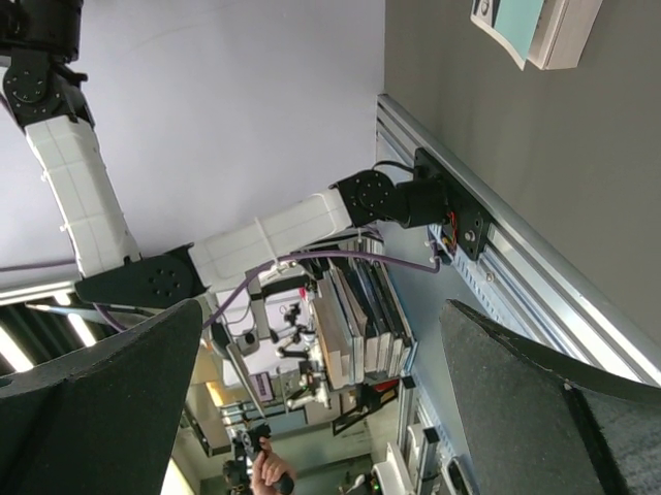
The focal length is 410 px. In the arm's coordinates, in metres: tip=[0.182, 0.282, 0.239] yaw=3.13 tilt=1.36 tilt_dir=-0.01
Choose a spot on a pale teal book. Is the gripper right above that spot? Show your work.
Pale teal book: at (515, 21)
Spot straight below the gripper: right of the picture
Offset right in the picture ≈ -0.215 m
Offset up in the picture ≈ 0.007 m
Picture right, in the arm's axes = (cos(yaw), sin(yaw)) = (cos(3.13), sin(3.13)) = (-1.000, 0.012)
Picture up, in the arm's axes = (-sin(yaw), cos(yaw)) = (-0.012, -1.000)
Move = offset right * picture right + offset up * picture up = -0.215 * (-1.000, 0.012) + 0.007 * (-0.012, -1.000) = (0.215, -0.010) m
New position = tip + move = (0.182, 0.282) + (0.215, -0.010) = (0.397, 0.272) m
Length of the move = sqrt(0.215^2 + (-0.010)^2) = 0.215 m
Lined up (within 0.02 m)? 0.215 >= 0.02, so no
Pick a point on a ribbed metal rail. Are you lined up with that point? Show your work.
Ribbed metal rail: at (537, 279)
Spot straight below the gripper: right of the picture
Offset right in the picture ≈ -0.100 m
Offset up in the picture ≈ -0.186 m
Picture right, in the arm's axes = (cos(yaw), sin(yaw)) = (cos(3.13), sin(3.13)) = (-1.000, 0.012)
Picture up, in the arm's axes = (-sin(yaw), cos(yaw)) = (-0.012, -1.000)
Move = offset right * picture right + offset up * picture up = -0.100 * (-1.000, 0.012) + (-0.186) * (-0.012, -1.000) = (0.102, 0.185) m
New position = tip + move = (0.182, 0.282) + (0.102, 0.185) = (0.284, 0.467) m
Length of the move = sqrt(0.102^2 + 0.185^2) = 0.211 m
Lined up (within 0.02 m)? 0.211 >= 0.02, so no
